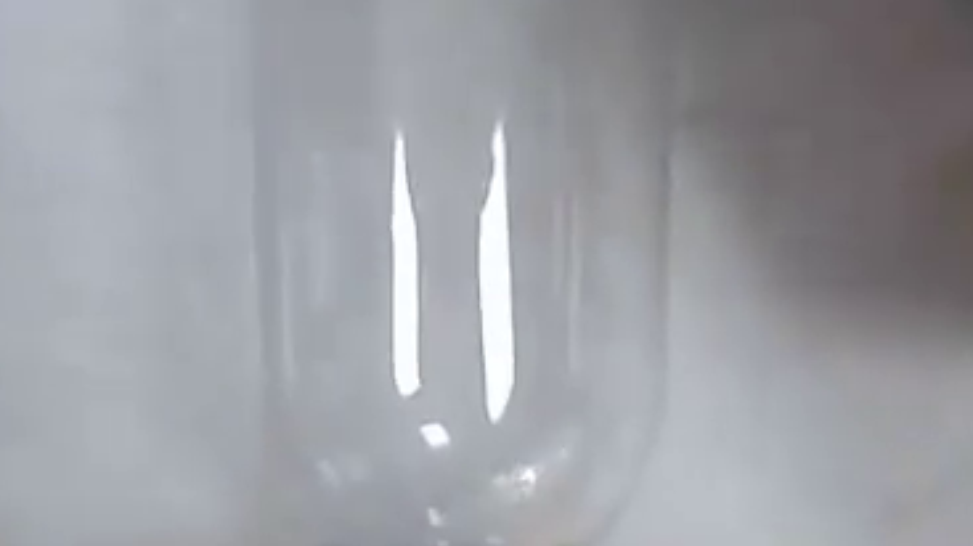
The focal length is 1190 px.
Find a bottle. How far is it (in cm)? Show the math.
Pixel: (457, 30)
Edges: (261, 261), (664, 261)
Size in pixels = 664 - 261 = 403 px
Actual size: about 4.9 cm
Depth = focal length * actual size / size in pixels = 1190 * 4.9 / 403 = 14.5 cm
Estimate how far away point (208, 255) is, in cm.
14.8
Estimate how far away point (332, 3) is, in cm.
14.4
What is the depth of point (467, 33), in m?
0.143
